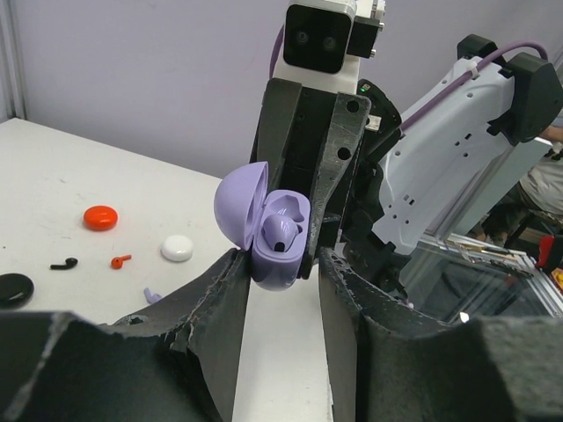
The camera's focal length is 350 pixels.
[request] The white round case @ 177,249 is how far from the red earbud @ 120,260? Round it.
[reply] ~3 in
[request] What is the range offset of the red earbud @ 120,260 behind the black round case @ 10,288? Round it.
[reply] ~4 in
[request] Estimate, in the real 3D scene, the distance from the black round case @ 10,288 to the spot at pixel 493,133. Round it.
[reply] ~23 in
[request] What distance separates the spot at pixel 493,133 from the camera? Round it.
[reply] ~15 in
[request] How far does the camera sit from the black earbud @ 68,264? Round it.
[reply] ~18 in
